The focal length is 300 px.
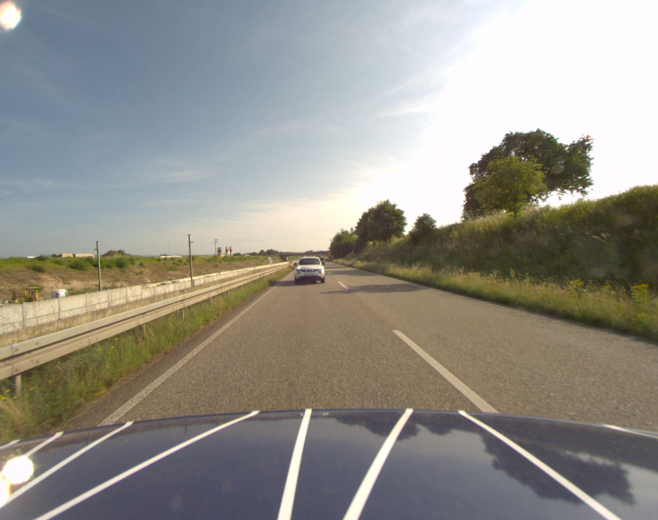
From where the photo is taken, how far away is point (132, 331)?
4.74 meters

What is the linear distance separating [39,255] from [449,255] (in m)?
69.8

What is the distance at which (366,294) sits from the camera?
1238 cm

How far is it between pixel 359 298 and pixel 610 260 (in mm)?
8199

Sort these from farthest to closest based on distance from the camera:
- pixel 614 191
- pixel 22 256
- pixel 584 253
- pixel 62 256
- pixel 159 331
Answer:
pixel 62 256, pixel 22 256, pixel 614 191, pixel 584 253, pixel 159 331

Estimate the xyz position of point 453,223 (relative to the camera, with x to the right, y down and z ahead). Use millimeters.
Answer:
(11494, -3402, 28736)

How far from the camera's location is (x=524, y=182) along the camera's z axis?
1753cm

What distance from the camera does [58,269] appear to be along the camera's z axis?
51.6m

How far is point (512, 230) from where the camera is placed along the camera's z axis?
18.1 meters

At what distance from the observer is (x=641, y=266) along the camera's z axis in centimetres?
941

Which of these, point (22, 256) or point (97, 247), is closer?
point (97, 247)

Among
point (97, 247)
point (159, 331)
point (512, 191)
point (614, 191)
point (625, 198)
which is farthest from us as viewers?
point (97, 247)

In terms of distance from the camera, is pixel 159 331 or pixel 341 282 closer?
pixel 159 331

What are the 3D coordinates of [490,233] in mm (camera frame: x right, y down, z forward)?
(10262, -1699, 20005)

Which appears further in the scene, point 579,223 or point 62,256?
point 62,256

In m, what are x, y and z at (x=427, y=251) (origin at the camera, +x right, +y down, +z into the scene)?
(8.63, -0.77, 27.14)

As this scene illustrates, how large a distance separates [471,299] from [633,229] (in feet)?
20.4

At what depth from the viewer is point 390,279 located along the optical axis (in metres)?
19.5

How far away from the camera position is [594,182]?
3904 centimetres

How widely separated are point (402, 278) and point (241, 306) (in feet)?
37.3

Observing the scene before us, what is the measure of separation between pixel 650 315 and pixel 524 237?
35.4ft

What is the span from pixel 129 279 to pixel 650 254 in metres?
75.9

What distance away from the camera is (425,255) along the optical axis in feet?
88.5
